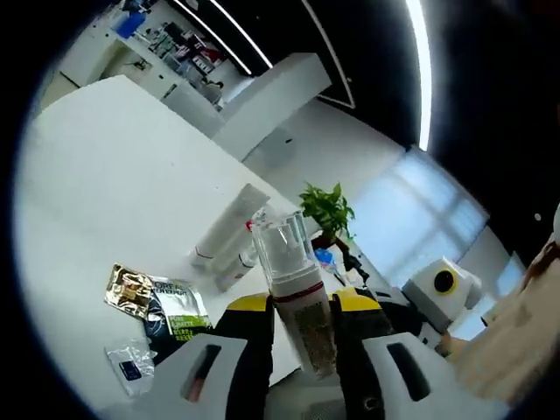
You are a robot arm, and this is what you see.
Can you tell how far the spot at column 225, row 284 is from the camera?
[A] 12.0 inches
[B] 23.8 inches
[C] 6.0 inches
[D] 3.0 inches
A
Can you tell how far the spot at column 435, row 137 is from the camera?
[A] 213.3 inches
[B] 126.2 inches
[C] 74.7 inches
C
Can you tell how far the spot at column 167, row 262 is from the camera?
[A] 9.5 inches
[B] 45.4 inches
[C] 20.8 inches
A
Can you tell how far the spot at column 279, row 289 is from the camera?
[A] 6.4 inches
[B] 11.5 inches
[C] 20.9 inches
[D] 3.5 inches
D
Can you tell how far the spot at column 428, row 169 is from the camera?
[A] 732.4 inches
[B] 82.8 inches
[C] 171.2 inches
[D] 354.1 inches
B
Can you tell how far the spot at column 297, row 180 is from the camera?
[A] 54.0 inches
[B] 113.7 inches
B
